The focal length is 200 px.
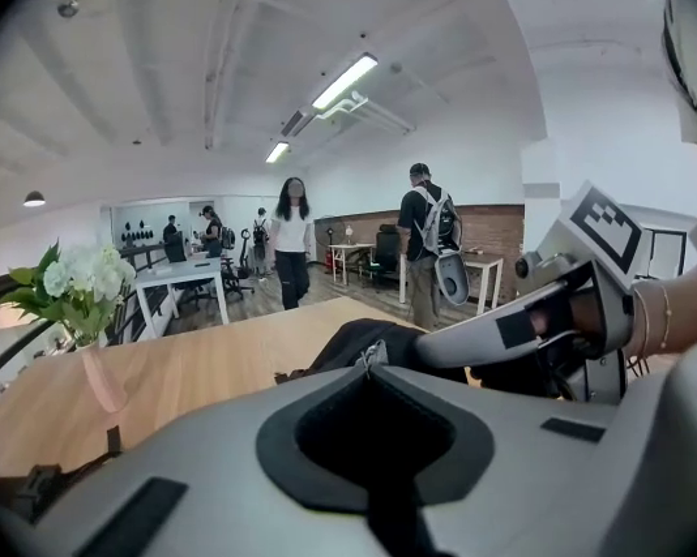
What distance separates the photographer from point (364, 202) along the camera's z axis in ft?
12.311

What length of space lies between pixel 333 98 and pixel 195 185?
414.5cm

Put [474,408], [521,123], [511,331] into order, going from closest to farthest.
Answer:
[474,408] < [511,331] < [521,123]

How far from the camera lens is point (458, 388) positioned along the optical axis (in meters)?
0.071

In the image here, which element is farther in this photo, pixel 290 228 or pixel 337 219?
pixel 337 219

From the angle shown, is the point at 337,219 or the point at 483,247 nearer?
the point at 483,247

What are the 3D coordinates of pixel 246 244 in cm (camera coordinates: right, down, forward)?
(-175.9, -56.9, 316.5)

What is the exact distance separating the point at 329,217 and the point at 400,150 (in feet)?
7.649

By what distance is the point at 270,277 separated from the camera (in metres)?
4.413

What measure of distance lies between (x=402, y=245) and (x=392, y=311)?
1262 millimetres

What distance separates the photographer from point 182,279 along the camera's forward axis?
1441 millimetres

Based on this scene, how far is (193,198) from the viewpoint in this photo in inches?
160.35

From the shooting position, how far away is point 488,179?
2015 millimetres

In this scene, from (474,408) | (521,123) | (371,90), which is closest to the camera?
(474,408)

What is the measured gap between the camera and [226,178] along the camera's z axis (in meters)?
4.375

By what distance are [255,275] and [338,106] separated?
12.464 ft

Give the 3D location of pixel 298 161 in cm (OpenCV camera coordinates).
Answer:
(-141.3, -319.4, 482.5)

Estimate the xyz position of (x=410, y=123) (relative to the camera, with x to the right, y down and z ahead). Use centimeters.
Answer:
(96.6, -251.8, 256.2)

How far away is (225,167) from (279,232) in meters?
4.317

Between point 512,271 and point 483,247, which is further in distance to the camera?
point 483,247

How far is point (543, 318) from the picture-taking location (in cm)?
8.5

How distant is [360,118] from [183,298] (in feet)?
12.767

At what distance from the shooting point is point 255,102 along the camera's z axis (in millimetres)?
2612
